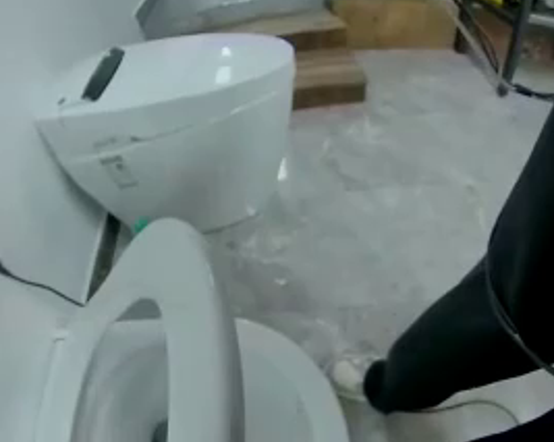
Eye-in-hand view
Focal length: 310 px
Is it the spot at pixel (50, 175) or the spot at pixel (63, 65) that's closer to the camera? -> the spot at pixel (50, 175)
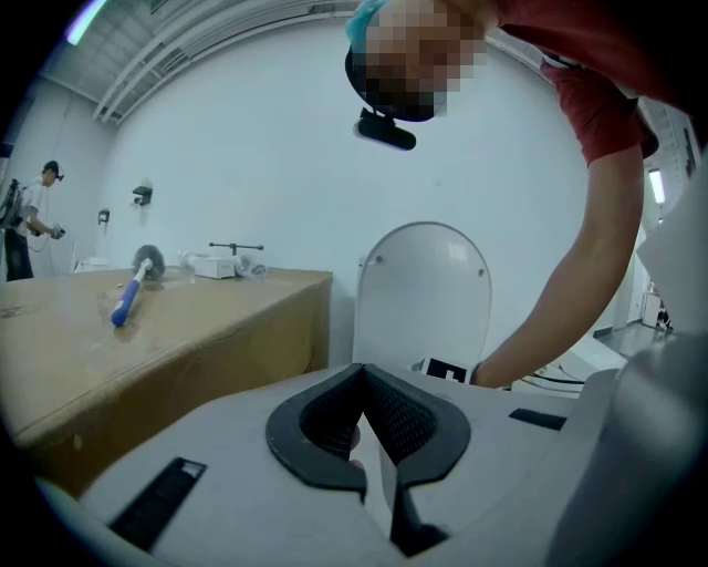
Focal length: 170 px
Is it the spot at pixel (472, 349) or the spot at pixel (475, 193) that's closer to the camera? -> the spot at pixel (472, 349)
